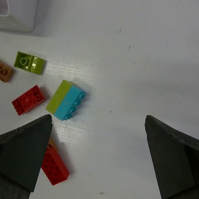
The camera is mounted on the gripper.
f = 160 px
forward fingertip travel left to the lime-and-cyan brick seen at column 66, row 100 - 10.0 centimetres
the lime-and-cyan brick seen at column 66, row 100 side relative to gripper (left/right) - left
